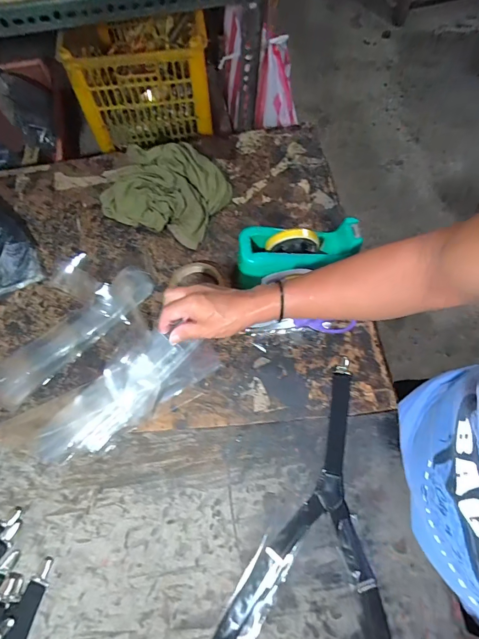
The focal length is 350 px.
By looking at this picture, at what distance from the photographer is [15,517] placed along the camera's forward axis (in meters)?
0.505

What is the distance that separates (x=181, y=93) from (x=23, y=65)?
46.2 centimetres

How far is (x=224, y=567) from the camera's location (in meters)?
0.476

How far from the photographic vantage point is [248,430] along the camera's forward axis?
1.762 ft

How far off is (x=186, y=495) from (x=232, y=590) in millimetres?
133

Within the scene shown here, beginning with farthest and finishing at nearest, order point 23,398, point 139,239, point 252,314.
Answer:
point 139,239, point 23,398, point 252,314

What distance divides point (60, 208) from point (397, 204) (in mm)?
1456

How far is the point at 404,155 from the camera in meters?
1.708

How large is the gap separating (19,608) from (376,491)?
1.690 feet

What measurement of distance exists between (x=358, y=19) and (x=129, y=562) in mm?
2551

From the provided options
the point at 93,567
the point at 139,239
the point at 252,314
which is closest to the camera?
the point at 252,314

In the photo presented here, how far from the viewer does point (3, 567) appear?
0.481m

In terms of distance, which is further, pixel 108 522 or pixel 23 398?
pixel 23 398

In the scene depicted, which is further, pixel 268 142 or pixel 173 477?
pixel 268 142

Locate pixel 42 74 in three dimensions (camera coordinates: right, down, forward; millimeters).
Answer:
(-516, -641, 904)

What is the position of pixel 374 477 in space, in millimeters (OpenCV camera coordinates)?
(196, 229, 502)

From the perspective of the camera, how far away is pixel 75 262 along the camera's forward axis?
0.628 m

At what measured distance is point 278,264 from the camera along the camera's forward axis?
532 millimetres

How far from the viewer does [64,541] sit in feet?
1.621

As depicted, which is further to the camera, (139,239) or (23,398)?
(139,239)

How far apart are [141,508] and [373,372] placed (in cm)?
41.2

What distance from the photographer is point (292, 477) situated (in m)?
0.512

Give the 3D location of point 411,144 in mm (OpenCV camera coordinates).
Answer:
(858, -874, 1726)
